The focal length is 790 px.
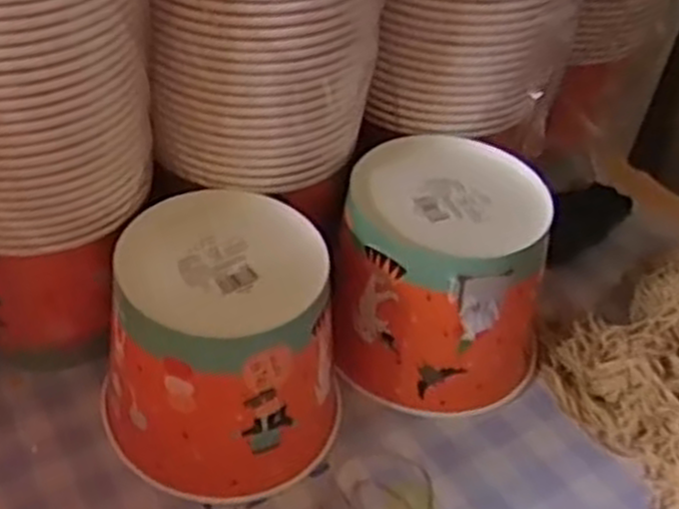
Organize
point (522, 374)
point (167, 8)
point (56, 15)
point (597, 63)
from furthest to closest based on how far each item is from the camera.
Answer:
1. point (597, 63)
2. point (522, 374)
3. point (167, 8)
4. point (56, 15)

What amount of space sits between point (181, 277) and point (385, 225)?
14.3 cm

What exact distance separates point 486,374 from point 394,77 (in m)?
0.216

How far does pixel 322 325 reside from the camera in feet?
1.631

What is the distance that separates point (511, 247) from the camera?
0.515 metres

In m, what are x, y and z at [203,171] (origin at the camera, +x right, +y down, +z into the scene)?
(-0.092, -0.056, 0.524)

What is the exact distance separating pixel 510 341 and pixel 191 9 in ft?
1.019

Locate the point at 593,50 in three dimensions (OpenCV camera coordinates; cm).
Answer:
(21.4, -17.8, 70.9)

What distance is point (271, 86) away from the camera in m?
0.477

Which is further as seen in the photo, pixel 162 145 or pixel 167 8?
pixel 162 145

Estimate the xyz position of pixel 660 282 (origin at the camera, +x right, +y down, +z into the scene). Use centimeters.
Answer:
(24.0, 1.7, 66.3)

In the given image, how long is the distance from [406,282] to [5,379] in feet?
0.971

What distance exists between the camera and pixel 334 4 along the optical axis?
1.500 ft

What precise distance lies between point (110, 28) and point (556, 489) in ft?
1.329

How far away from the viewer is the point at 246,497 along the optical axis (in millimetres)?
516

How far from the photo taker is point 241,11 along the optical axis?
43.9 centimetres

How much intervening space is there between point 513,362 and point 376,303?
0.381 feet

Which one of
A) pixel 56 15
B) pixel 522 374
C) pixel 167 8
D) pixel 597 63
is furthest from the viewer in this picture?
pixel 597 63

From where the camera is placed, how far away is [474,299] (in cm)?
52.8

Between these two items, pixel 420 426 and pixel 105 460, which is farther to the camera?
pixel 420 426

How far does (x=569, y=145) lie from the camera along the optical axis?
29.65 inches

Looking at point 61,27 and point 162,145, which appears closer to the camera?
point 61,27

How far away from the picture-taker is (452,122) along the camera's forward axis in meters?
0.596
